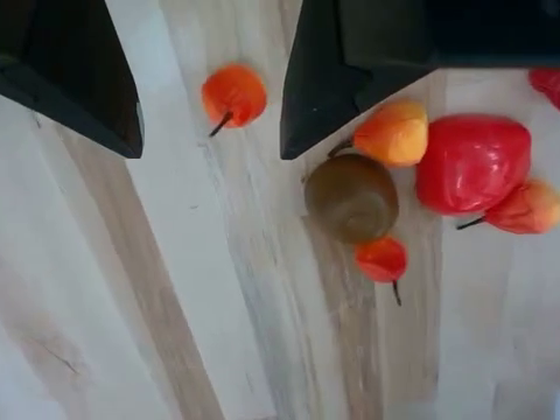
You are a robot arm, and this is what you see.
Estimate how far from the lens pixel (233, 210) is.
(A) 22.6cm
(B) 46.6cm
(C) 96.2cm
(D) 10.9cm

A

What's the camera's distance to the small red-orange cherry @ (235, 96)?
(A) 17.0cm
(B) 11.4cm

A

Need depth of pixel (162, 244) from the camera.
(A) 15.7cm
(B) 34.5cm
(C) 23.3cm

C

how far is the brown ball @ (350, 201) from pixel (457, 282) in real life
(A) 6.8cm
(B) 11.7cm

B

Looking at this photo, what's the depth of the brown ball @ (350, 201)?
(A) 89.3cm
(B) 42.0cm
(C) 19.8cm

C

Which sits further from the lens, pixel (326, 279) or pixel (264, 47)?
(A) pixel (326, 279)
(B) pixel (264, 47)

A

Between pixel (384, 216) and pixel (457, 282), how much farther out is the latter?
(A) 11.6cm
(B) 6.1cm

B

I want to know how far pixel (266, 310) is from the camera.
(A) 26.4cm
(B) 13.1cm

A

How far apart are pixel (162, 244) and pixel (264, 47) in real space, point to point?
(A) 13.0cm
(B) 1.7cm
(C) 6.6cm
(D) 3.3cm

A

